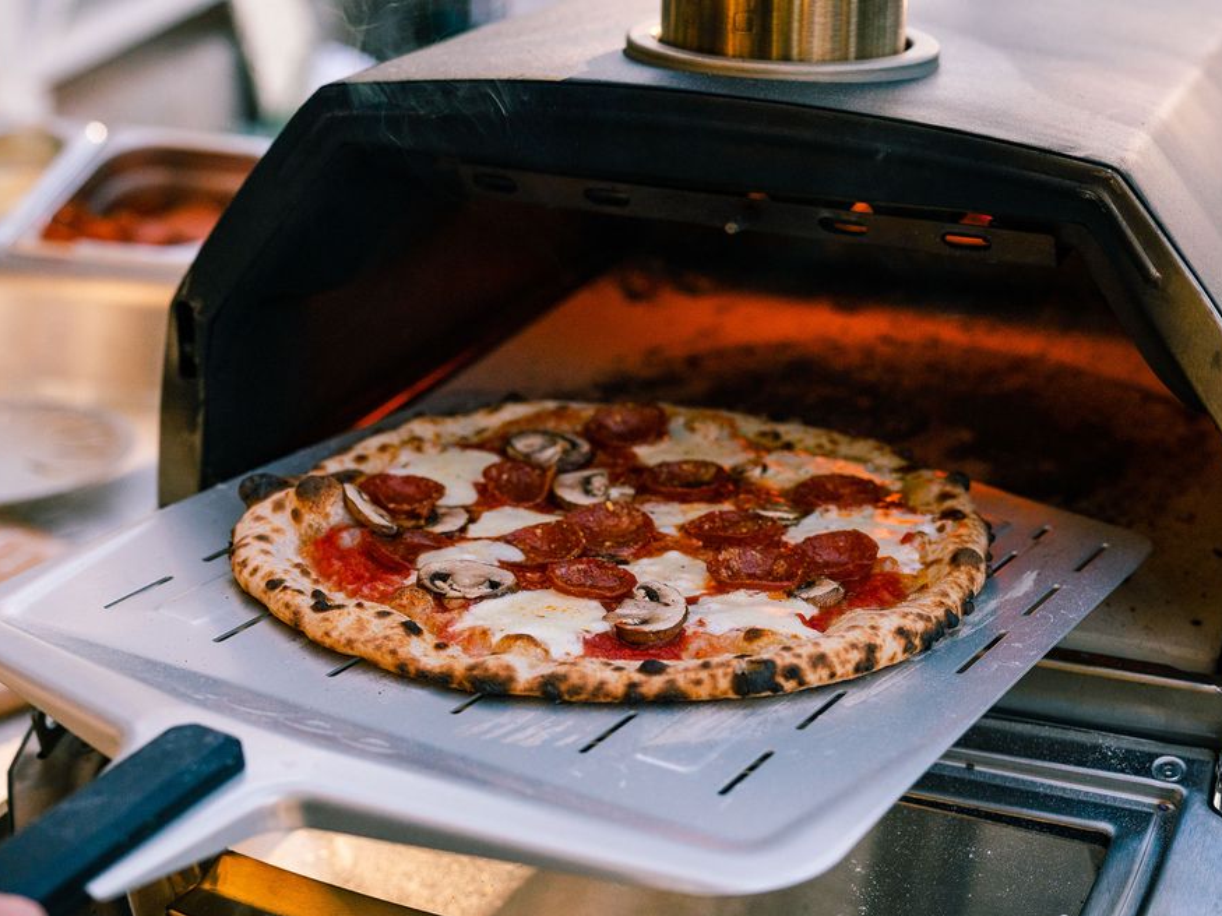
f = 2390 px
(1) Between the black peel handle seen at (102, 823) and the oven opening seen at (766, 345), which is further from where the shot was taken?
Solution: the oven opening
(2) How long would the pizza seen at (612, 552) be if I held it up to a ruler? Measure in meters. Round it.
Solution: 0.28 metres
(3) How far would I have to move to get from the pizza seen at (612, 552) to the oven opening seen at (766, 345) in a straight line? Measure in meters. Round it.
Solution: 0.24 metres
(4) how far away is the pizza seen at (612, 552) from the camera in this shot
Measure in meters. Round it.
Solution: 0.92 metres
